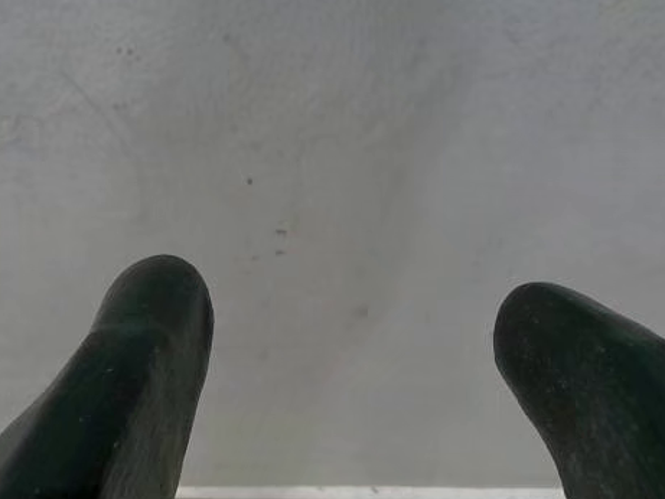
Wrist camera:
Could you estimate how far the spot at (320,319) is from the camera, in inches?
16.4 inches.

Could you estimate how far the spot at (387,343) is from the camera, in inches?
17.1 inches.

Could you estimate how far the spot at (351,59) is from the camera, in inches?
10.6 inches.

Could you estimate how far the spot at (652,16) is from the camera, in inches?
9.8 inches.

